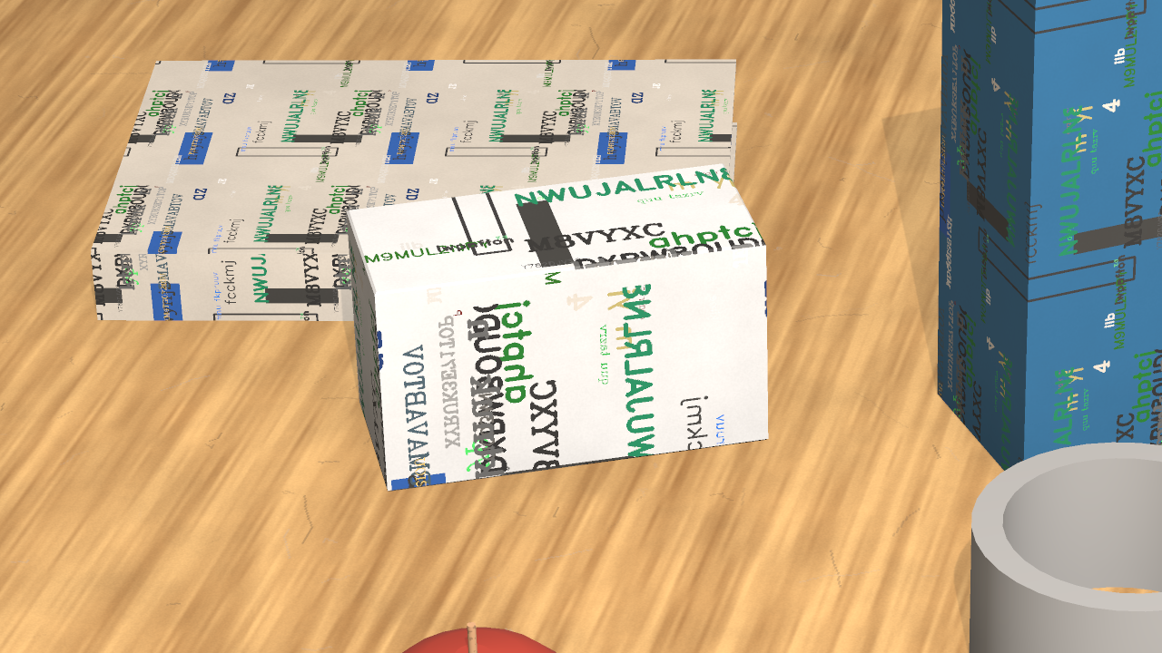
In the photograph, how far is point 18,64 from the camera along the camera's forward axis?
163.7cm

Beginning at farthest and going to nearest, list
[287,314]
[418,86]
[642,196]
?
[418,86]
[287,314]
[642,196]

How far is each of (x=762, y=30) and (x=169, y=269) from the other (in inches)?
12.42

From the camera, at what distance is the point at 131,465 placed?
1.365 m

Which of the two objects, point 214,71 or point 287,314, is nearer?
point 287,314

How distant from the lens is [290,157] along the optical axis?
1497mm

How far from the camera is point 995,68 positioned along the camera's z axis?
4.208 ft

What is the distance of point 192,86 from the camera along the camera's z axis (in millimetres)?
1551

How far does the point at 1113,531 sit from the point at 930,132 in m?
0.321

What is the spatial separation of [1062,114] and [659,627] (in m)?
0.204

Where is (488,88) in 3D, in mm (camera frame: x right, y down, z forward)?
(-35, -91, 1541)

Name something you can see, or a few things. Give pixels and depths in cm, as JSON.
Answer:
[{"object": "box", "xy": [559, 326], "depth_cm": 132.7}]

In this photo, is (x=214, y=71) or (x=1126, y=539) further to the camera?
(x=214, y=71)

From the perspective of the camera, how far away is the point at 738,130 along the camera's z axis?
1.566 m

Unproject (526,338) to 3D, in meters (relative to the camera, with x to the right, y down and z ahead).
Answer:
(-0.018, 0.004, 1.327)

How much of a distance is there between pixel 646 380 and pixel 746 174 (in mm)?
208

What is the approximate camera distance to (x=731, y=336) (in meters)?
1.342

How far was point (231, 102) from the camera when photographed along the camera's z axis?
1537 mm
